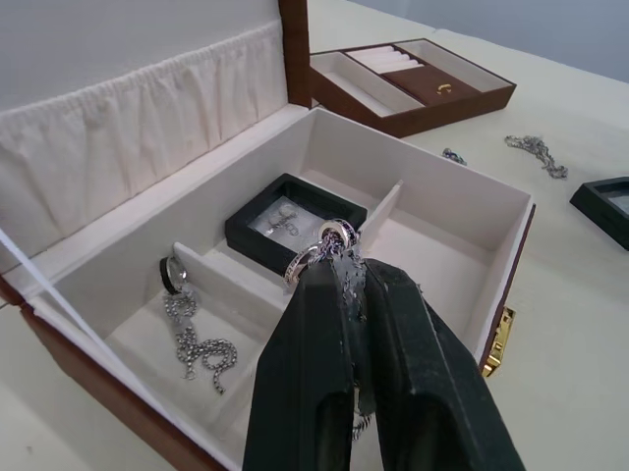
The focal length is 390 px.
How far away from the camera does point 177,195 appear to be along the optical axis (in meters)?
0.208

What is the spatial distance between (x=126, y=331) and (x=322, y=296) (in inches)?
6.50

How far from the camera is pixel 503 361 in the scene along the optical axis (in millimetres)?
223

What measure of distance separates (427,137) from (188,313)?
0.304m

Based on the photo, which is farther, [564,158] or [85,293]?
[564,158]

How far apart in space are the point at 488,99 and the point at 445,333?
44.6 centimetres

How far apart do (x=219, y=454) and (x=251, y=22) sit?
0.249 metres

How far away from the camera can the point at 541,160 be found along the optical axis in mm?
393

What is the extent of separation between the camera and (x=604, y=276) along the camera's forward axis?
0.926 ft

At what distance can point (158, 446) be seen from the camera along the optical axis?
15.4cm

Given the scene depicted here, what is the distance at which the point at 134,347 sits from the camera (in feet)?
0.639

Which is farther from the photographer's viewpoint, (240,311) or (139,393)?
(240,311)

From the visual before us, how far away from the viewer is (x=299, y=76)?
0.962 ft

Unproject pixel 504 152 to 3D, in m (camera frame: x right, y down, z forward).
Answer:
(0.195, -0.083, 0.396)

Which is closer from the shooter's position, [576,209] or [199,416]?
[199,416]

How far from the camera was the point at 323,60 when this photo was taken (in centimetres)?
45.5

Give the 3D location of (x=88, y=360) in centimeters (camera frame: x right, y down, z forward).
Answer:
(-8.4, 4.7, 14.2)
